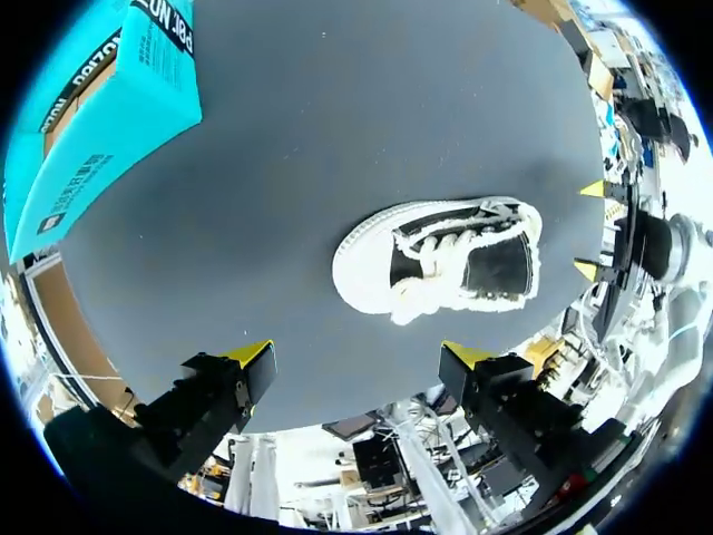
Question: Which object lies further away from the lens, the surface at [216, 208] or the surface at [241, 327]? Return JSON.
Answer: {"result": "surface at [241, 327]"}

Question: How far does the camera sit from the surface at [279, 254], in centimeters? Return JSON.
Answer: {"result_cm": 23.3}

Question: The surface at [412, 245] is how far from the surface at [241, 327], in centimeters? Return JSON.
Answer: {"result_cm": 21.5}

Question: In terms of distance to the camera, which is greater: the surface at [313, 341] or the surface at [412, 245]? Return JSON.
Answer: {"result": "surface at [313, 341]"}

